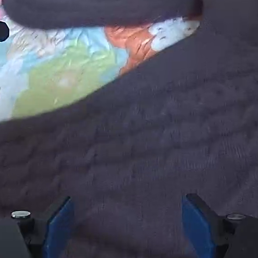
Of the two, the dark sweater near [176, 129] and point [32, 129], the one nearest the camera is the dark sweater near [176, 129].
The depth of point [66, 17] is 41.3 centimeters.
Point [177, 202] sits 23.0 centimeters from the camera.
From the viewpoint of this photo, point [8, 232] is 8.5 centimeters away.
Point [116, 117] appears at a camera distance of 29.5 centimeters.
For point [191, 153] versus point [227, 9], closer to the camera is point [191, 153].
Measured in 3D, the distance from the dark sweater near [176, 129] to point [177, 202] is 6.2 centimeters.
